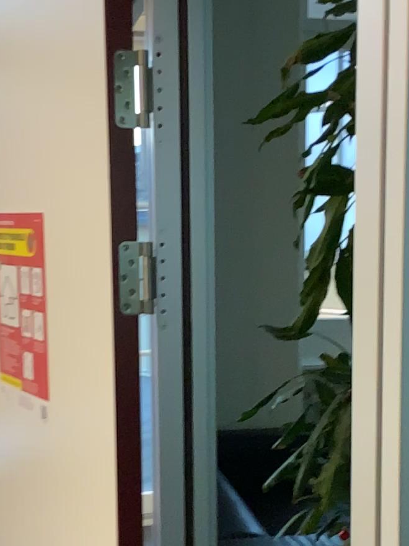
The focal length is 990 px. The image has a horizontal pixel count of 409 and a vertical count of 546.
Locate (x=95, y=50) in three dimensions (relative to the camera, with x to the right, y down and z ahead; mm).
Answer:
(-175, -359, 1642)

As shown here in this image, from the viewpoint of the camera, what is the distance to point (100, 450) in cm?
168

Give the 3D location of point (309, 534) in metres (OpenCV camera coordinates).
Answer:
(0.29, 0.71, 2.63)

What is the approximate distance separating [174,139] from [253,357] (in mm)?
3263

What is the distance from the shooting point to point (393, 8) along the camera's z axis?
0.62 meters

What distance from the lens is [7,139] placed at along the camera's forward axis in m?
1.97

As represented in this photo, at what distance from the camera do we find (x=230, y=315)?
4.81 m

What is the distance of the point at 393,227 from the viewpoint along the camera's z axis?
2.07 ft

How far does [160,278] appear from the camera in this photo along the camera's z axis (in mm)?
1614

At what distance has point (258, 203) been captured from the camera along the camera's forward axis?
190 inches

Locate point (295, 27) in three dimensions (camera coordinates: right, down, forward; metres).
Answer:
(0.41, -1.10, 4.49)

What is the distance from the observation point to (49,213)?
1.78 meters

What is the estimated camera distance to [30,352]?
6.10ft
